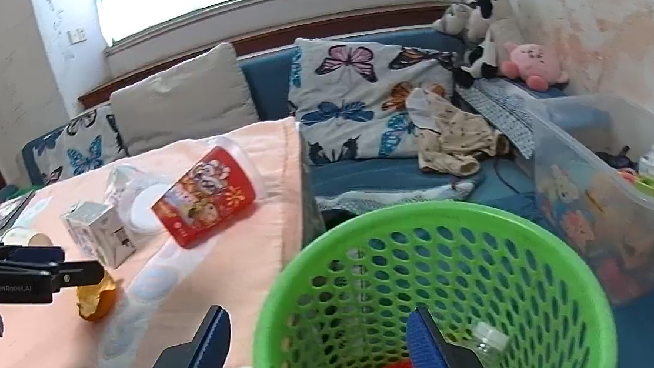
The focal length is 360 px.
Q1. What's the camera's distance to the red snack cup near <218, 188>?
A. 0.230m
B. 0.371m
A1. B.

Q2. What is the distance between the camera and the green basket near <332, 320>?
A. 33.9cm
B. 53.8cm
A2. A.

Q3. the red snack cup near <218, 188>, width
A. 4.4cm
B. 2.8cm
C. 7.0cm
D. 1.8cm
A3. C.

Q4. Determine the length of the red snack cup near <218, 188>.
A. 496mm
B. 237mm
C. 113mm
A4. C.

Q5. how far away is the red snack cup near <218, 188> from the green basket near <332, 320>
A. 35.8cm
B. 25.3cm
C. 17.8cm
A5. C.

